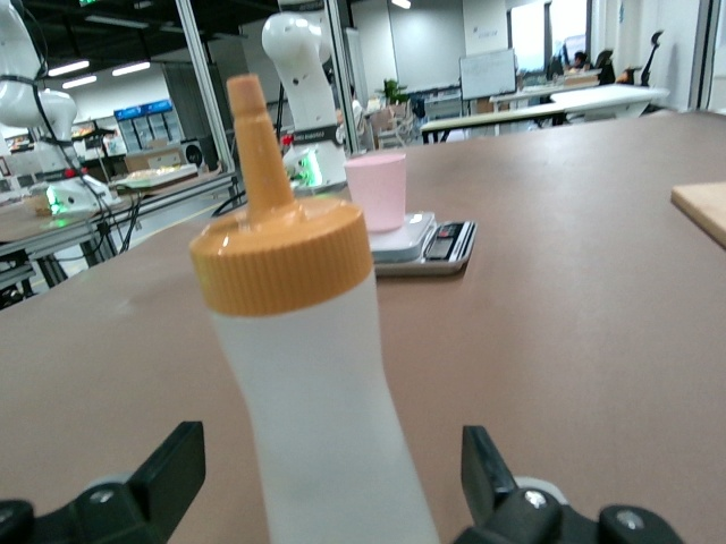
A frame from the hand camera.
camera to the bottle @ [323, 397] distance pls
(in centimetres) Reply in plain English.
About 12.4 centimeters from the camera.

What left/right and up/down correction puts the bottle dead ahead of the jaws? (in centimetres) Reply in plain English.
0.1 centimeters left and 2.9 centimeters up, roughly.

